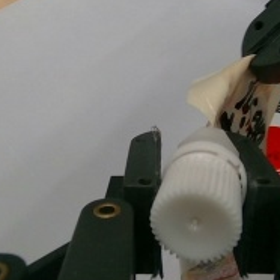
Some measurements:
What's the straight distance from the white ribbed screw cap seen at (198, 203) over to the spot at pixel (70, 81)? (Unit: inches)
approx. 11in
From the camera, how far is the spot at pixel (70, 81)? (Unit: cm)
approx. 32cm
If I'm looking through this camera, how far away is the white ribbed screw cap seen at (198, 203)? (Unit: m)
approx. 0.07m
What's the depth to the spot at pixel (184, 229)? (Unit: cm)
approx. 8cm
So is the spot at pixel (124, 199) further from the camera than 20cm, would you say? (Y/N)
N
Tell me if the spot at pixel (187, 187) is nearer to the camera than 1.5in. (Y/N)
N
